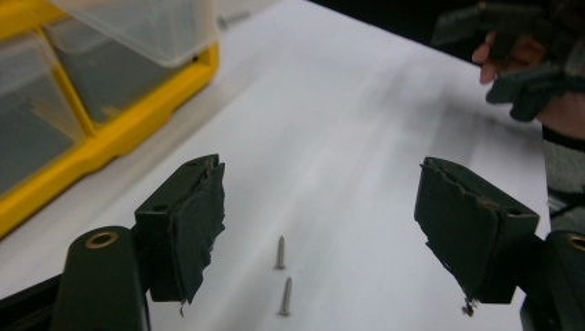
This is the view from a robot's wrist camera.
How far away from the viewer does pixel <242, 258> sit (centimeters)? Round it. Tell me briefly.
The distance between the lens and pixel <242, 258> is 21 centimeters.
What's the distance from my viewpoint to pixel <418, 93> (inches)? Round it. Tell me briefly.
Pixel <418, 93> appears at a camera distance of 14 inches.
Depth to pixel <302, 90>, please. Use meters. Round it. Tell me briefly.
Along the camera's viewing axis, pixel <302, 90> is 0.33 meters out.
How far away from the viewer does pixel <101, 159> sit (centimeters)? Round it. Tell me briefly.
From where the picture was taken, pixel <101, 159> is about 22 centimeters away.
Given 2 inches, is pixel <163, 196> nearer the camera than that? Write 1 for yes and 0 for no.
0
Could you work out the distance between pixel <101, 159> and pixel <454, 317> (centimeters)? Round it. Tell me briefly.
The actual distance between pixel <101, 159> and pixel <454, 317> is close to 27 centimeters.
